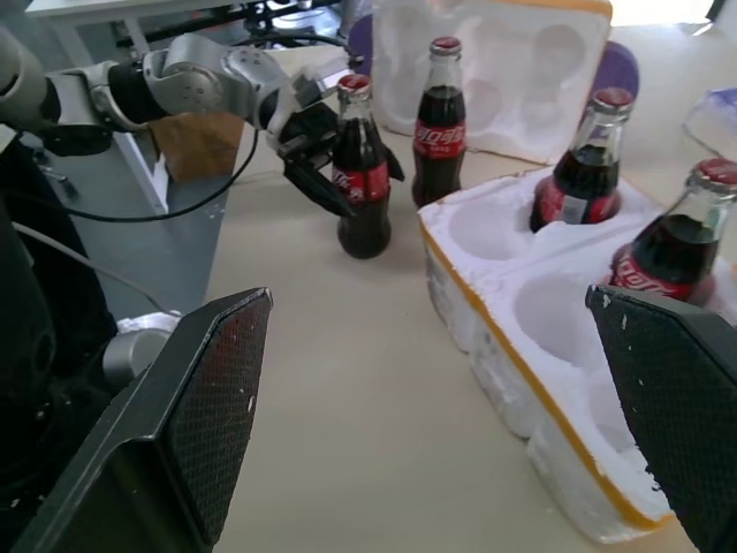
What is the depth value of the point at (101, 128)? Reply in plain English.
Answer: It's roughly 16.8 in from the lens.
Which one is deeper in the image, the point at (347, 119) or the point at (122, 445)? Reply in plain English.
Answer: Farther: the point at (347, 119)
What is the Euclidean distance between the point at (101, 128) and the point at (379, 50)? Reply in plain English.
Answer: The distance is about 12.2 in.
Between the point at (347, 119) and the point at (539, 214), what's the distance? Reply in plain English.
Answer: Approximately 6.9 in.
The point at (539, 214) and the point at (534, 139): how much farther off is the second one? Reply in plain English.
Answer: Around 6.1 in deeper.
